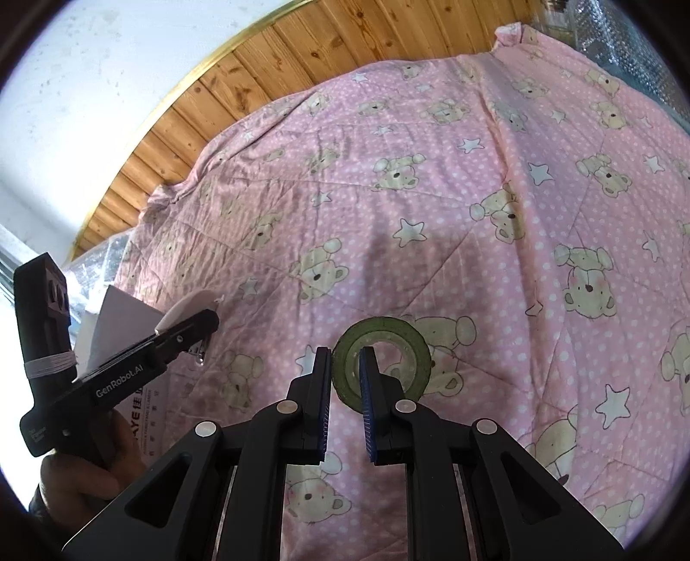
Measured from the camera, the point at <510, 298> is 15.2cm away.
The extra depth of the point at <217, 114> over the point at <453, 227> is 24.3cm.
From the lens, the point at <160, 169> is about 53.0cm away.
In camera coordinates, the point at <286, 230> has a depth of 29.8cm.
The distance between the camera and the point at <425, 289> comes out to 18.7cm.
